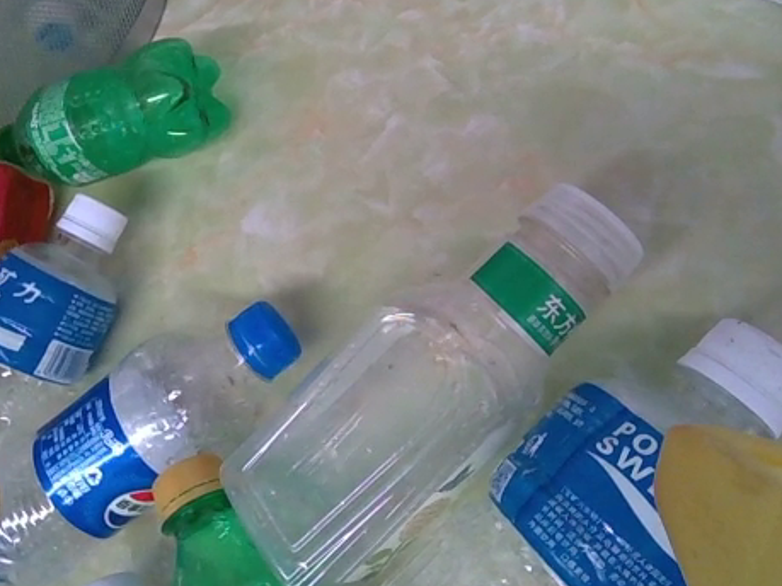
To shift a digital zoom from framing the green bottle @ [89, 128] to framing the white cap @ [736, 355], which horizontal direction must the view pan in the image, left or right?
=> Right
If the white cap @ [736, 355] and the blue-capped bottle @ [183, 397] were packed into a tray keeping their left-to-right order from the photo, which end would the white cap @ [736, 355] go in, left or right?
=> Right
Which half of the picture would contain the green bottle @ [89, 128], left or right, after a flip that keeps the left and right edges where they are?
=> Left
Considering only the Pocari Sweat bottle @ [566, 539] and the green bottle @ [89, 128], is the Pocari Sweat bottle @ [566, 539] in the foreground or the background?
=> The foreground
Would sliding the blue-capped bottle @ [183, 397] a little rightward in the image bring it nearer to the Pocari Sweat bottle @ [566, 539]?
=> Yes
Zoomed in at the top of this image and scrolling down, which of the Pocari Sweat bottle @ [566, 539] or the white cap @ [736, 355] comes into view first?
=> The white cap
